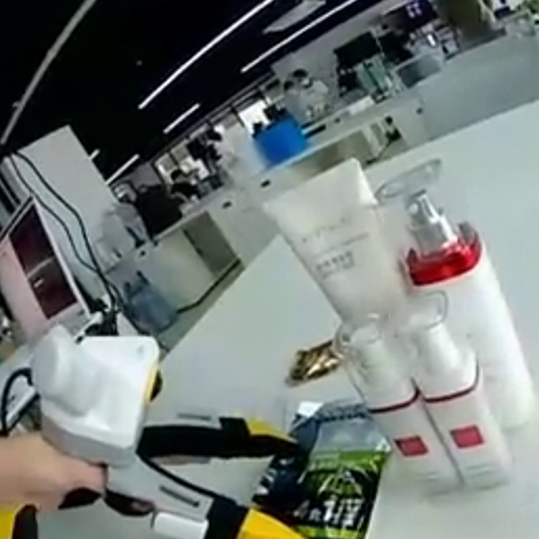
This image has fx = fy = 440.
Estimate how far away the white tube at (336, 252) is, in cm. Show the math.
Actual span: about 4.6 cm
Opposite edges: (307, 267), (382, 229)
Apparent span = sqrt((382 - 307)^2 + (267 - 229)^2) = 84 px
Distance = focal length * actual span / apparent span = 440 * 4.6 / 84 = 24.1 cm
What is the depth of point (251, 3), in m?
3.823
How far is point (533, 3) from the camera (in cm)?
330.0
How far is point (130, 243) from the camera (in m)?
3.708
